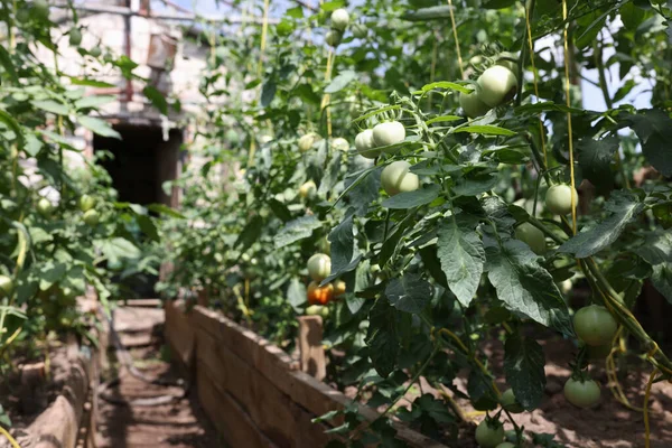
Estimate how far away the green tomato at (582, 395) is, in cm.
107.1
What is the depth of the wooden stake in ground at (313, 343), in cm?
202.9
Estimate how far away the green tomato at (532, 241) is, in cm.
103.9
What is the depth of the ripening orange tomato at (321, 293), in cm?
170.9
